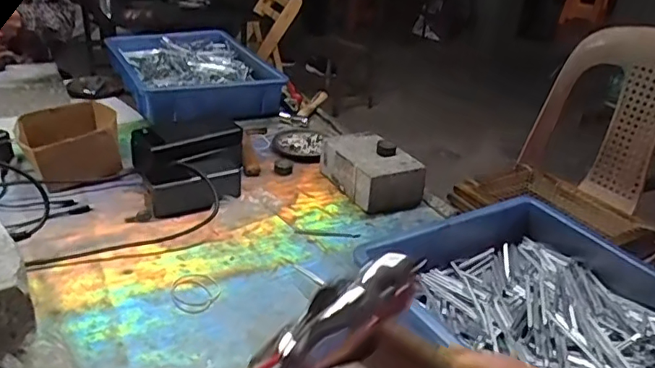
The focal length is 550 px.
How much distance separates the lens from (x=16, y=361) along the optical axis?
49.3cm

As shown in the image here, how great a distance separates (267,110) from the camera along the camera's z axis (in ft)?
3.442

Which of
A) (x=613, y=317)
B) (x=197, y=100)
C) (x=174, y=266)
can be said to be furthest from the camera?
(x=197, y=100)

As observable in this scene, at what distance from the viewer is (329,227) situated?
29.39 inches

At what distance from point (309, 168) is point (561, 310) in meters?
0.448

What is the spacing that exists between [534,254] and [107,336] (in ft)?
1.624

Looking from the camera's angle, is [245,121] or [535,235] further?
[245,121]

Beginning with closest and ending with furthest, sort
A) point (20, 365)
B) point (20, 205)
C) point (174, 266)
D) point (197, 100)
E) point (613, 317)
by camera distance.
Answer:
point (20, 365), point (613, 317), point (174, 266), point (20, 205), point (197, 100)

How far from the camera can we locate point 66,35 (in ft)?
4.050

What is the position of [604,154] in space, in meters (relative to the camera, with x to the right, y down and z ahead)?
(0.572, -0.061, 1.127)

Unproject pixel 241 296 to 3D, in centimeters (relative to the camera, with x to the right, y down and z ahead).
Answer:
(-9.7, 12.6, 61.6)

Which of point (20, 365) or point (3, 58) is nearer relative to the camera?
point (20, 365)

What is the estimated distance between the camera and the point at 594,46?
1045mm

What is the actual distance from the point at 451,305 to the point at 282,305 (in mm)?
185

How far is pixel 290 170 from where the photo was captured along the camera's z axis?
87.4cm

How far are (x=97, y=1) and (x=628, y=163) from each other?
203.0cm

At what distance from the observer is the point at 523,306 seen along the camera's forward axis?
578 millimetres

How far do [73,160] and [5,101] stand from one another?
0.291m

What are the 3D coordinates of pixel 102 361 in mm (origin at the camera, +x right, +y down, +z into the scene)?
(-211, 166, 516)

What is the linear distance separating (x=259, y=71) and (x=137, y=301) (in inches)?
26.02

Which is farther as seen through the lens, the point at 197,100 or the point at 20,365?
the point at 197,100

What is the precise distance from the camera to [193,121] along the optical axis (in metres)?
1.035

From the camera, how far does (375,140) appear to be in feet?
2.809
